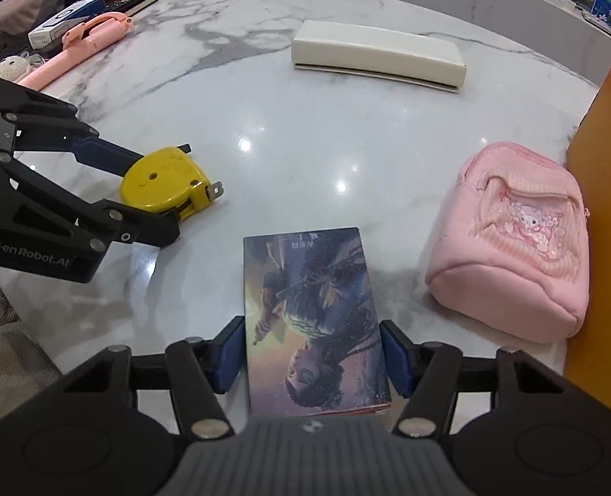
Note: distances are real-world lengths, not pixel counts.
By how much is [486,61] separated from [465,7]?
1.33 m

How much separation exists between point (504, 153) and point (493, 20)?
1.54 metres

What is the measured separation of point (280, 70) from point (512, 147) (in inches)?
8.44

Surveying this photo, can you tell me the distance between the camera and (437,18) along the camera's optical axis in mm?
393

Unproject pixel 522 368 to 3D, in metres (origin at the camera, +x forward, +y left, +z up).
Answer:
(0.076, -0.057, -0.032)

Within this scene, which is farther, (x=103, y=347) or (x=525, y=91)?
(x=525, y=91)

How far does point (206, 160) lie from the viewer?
0.24 meters

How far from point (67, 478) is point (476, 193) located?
199 millimetres

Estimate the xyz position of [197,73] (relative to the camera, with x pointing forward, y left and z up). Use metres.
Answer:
(0.302, 0.105, 0.168)

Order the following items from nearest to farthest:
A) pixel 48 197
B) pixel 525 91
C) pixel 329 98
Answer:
pixel 48 197 < pixel 329 98 < pixel 525 91

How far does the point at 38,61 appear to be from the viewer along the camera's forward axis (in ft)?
1.09

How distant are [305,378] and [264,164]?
0.15m

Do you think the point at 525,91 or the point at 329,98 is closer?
the point at 329,98

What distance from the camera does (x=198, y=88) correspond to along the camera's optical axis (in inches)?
11.29

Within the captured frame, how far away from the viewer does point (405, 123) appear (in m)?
0.26

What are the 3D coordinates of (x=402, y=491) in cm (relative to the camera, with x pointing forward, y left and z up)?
(4.1, -1.4, -3.5)

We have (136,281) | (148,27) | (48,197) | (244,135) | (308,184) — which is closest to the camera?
(48,197)

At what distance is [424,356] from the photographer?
0.10 m

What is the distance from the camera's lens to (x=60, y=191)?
12.6 centimetres

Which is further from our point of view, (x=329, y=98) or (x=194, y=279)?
(x=329, y=98)

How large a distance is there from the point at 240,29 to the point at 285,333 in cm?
37.2

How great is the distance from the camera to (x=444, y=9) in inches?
49.77

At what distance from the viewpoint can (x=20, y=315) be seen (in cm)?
17.2
